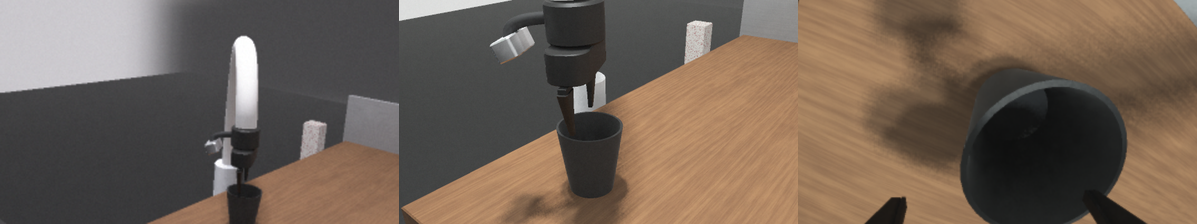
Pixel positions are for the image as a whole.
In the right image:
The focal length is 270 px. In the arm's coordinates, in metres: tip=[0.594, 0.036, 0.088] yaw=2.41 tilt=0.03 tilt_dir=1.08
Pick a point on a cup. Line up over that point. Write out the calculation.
Cup: pixel (1039, 150)
Going straight down, the gripper lands at: (978, 111)
Offset right in the image: about 0.045 m
Offset up in the image: about -0.026 m
Image right, in the arm's axes = (cos(yaw), sin(yaw)) = (cos(2.41), sin(2.41)) = (-0.744, 0.668)
Image up, in the arm's axes = (-sin(yaw), cos(yaw)) = (-0.668, -0.744)
Move = offset right * image right + offset up * image up = 0.045 * (-0.744, 0.668) + (-0.026) * (-0.668, -0.744) = (-0.016, 0.049) m
Target = tip + move = (0.594, 0.036) + (-0.016, 0.049) = (0.578, 0.085) m
Length of the move = sqrt((-0.016)^2 + 0.049^2) = 0.052 m
Already lined up (within 0.02 m)? 0.052 >= 0.02, so no
